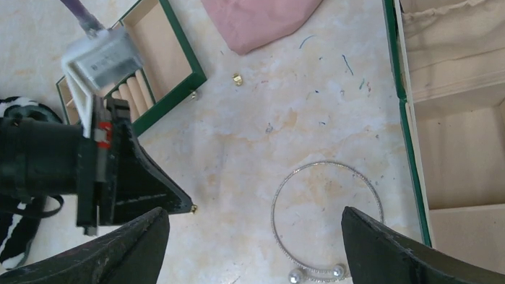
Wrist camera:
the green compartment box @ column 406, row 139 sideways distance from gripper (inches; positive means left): -4
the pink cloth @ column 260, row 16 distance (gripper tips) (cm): 27
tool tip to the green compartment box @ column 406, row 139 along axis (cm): 8
